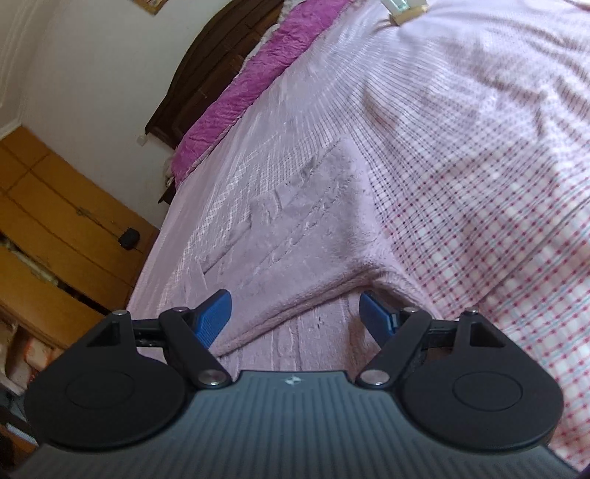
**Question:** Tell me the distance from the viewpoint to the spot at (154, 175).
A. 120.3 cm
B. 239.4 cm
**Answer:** B. 239.4 cm

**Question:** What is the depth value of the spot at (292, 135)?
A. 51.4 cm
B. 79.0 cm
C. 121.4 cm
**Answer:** A. 51.4 cm

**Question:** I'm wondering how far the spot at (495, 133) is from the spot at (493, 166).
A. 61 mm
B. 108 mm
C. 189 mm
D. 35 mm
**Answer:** D. 35 mm

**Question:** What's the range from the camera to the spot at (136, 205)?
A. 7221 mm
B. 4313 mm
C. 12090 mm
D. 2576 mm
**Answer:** D. 2576 mm

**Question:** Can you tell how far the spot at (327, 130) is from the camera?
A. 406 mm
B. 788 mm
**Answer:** A. 406 mm

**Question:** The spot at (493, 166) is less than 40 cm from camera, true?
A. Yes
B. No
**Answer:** A. Yes

